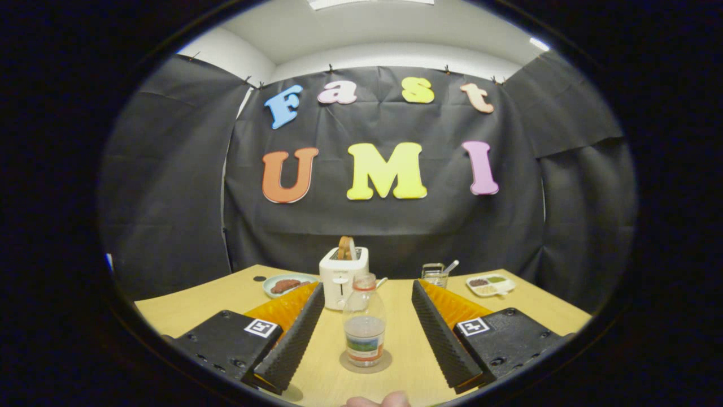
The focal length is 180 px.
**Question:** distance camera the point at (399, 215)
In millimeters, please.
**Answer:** 765 millimeters

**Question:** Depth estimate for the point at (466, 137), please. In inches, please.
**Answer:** 30.0 inches

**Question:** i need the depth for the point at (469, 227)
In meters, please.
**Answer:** 0.729 meters

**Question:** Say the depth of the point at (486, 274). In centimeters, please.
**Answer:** 59.8 centimeters

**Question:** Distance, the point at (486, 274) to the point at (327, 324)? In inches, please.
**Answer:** 24.8 inches

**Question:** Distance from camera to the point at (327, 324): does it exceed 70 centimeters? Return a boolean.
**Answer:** False

